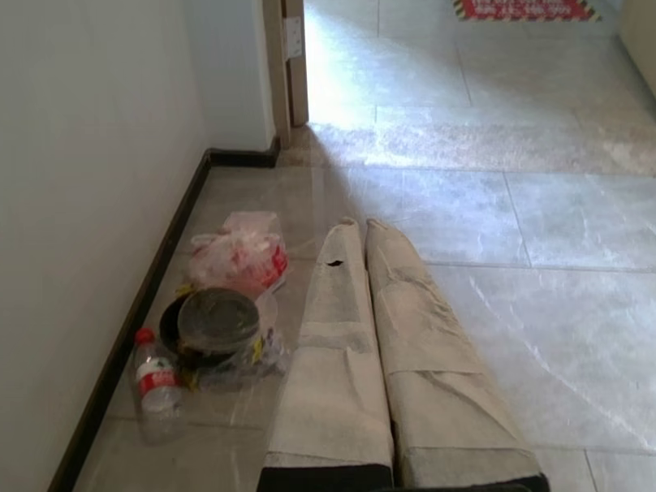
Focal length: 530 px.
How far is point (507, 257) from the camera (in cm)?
111.6
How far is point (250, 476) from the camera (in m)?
0.782
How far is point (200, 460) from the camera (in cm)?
80.1
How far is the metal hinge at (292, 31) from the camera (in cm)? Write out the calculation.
Physical size ~ 9.6 cm
Edges: (292, 17), (294, 56)
Size in the image = sqrt((294 - 292)**2 + (56 - 17)**2) = 39 px
Depth = focal length * physical size / size in the image = 530 * 9.6 / 39 = 130.5 cm
